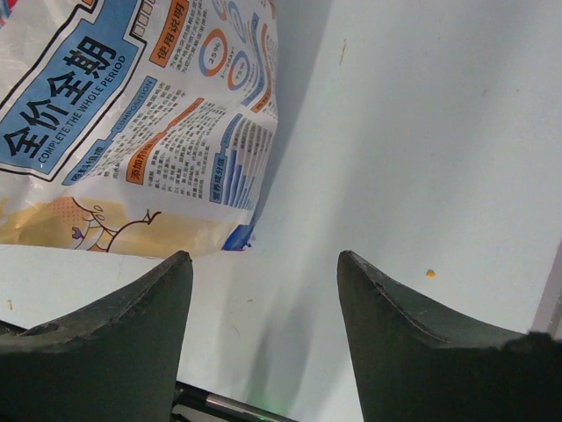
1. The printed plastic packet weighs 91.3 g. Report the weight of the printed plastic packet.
The printed plastic packet weighs 91.3 g.
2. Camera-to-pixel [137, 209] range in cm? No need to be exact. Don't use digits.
Twenty-three centimetres.
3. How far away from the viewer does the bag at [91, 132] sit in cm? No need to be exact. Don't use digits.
Seventeen centimetres.
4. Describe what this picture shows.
A plastic packet printed with Chinese text lies on a white surface, with two dark gripper fingers reaching in from the bottom of the view.
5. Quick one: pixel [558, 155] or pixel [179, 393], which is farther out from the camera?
Pixel [179, 393].
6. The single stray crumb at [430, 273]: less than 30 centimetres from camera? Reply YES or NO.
NO.
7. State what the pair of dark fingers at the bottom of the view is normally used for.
They are normally used for grasping and holding objects.
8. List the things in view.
Printed plastic packet, orange crumb, white surface, gripper fingers.
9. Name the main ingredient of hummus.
Chickpeas.
